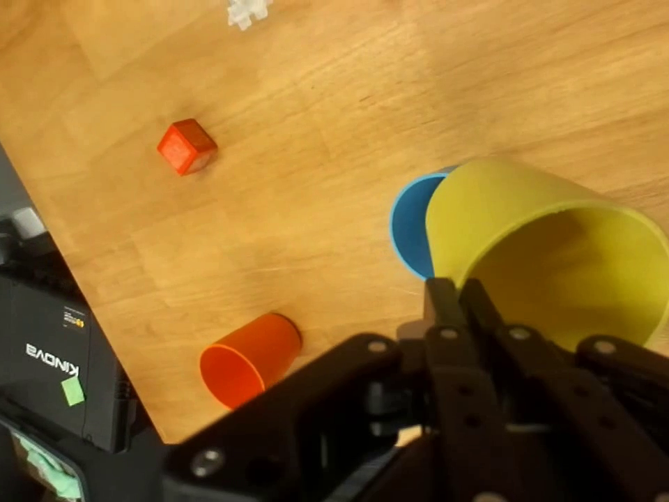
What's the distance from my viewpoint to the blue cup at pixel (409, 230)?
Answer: around 35.2 cm
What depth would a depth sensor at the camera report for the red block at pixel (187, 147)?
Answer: around 47.1 cm
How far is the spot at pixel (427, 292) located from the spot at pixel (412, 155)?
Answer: around 26.1 cm
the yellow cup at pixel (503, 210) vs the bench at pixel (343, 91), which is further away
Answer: the bench
